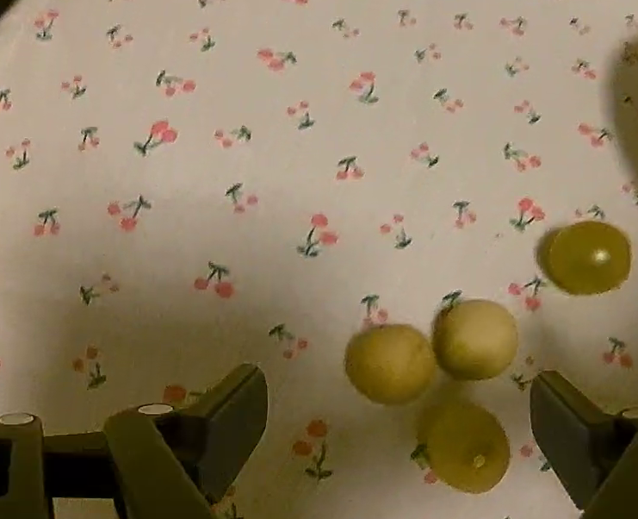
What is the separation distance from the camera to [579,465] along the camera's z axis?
4.00 inches

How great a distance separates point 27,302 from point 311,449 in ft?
0.349

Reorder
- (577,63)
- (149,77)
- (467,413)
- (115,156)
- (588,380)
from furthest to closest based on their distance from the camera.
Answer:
1. (577,63)
2. (149,77)
3. (115,156)
4. (588,380)
5. (467,413)

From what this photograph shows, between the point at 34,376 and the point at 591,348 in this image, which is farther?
the point at 591,348

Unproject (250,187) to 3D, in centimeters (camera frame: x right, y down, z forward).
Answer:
(-2.6, -2.6, 23.6)

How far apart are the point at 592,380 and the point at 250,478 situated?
12.5 cm

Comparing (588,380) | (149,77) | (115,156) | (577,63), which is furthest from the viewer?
(577,63)

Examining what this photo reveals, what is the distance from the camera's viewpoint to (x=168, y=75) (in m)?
0.258

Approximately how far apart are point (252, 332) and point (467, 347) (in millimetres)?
70

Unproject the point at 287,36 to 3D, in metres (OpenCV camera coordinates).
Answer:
(-0.016, -0.099, 0.276)

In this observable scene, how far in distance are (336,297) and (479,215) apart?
0.067 meters

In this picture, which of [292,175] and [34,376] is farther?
[292,175]

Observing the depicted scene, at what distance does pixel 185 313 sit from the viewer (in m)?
0.210

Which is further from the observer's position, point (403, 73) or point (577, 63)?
point (577, 63)

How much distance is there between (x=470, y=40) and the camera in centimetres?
29.1

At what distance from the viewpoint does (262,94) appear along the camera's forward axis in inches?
10.16

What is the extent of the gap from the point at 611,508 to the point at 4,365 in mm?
186

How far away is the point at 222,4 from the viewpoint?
0.925 ft

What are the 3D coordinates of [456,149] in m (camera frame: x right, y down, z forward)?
(0.056, -0.045, 0.257)

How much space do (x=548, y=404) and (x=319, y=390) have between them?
95 millimetres

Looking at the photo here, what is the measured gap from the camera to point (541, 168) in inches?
10.17

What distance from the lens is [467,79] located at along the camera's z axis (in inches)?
10.93

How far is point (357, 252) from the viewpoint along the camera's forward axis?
9.00 inches
